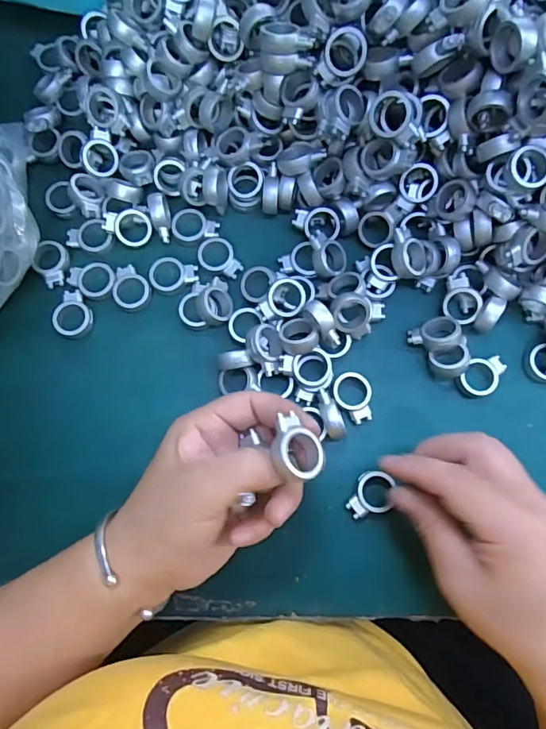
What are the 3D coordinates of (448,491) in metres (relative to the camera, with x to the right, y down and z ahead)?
(0.089, 0.064, 0.240)

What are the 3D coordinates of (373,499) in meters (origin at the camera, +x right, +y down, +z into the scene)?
(0.064, 0.087, 0.304)

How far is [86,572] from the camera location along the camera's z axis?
0.760ft

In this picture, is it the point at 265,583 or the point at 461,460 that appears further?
the point at 265,583

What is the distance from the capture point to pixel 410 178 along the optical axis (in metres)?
0.338

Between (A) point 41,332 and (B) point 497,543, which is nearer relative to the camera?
(B) point 497,543

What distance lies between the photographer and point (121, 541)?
0.230 m

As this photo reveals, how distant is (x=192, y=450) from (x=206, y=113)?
234 millimetres

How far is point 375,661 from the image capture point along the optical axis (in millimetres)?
281

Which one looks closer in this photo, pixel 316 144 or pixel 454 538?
pixel 454 538

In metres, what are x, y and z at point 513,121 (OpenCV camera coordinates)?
(0.141, -0.143, 0.279)

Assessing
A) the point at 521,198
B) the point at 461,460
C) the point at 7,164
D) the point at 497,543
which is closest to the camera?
the point at 497,543

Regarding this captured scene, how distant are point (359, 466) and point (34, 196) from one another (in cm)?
30.9

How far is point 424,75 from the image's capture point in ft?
0.995

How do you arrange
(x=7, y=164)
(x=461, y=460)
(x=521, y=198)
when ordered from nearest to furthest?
(x=461, y=460)
(x=521, y=198)
(x=7, y=164)

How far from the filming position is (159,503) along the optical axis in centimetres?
22.5

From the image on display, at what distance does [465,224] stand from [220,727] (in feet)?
1.017

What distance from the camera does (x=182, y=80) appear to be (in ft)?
1.085

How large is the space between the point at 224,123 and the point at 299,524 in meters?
0.286

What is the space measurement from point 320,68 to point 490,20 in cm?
9.8

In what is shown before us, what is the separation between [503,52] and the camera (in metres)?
0.275

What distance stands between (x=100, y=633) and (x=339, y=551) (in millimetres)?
149

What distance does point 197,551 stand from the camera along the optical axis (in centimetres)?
23.6
